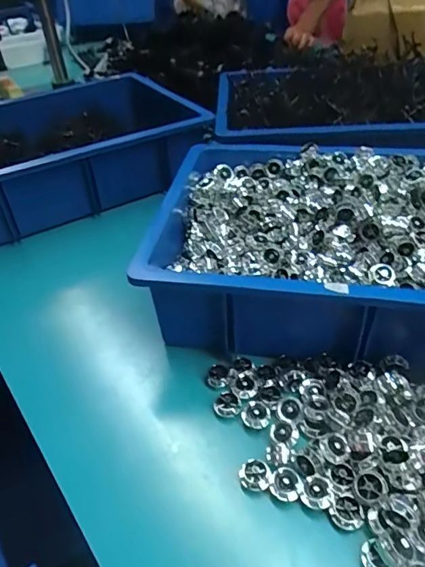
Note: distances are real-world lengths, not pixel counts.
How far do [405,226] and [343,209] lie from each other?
0.254 feet

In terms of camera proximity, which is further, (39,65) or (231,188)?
(39,65)

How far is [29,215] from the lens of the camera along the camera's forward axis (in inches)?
27.22

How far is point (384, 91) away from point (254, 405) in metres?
0.690

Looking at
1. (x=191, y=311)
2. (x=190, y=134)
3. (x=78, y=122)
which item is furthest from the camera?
(x=78, y=122)

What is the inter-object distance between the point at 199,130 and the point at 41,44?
1.640 m

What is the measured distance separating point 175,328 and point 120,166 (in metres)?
0.369

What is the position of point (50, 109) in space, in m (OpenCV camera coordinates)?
(-0.368, -0.396, 1.011)

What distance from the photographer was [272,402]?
419 mm

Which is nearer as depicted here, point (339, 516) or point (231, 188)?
point (339, 516)

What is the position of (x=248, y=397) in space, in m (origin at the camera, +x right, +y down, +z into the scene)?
(0.034, 0.109, 0.425)

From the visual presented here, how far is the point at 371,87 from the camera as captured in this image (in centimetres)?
82.9

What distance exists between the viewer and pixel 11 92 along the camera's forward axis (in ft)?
4.414

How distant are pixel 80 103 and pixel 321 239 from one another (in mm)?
766

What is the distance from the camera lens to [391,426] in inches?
14.76

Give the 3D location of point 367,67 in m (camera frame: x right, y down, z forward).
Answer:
(0.314, -0.435, 0.898)

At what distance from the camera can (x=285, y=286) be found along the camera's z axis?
39.8 cm

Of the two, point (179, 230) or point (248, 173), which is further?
point (248, 173)

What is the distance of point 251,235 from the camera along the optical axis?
558 mm

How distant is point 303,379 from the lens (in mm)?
437

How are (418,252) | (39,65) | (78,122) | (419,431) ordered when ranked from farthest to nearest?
1. (39,65)
2. (78,122)
3. (418,252)
4. (419,431)

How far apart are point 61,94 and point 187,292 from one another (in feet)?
2.623

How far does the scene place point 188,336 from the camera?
477 mm
